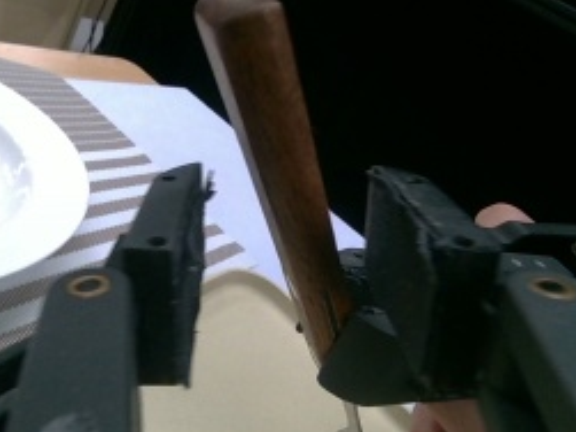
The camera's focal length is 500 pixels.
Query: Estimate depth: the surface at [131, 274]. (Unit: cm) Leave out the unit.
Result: 7.4
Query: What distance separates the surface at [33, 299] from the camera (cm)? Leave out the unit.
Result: 24.2
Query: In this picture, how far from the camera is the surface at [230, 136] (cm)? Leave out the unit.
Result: 57.0
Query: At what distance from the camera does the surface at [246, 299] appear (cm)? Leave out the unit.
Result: 34.1
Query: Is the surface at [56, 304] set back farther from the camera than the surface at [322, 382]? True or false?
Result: false
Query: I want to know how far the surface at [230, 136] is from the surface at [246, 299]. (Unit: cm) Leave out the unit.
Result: 27.5
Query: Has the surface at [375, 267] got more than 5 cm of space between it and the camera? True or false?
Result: true
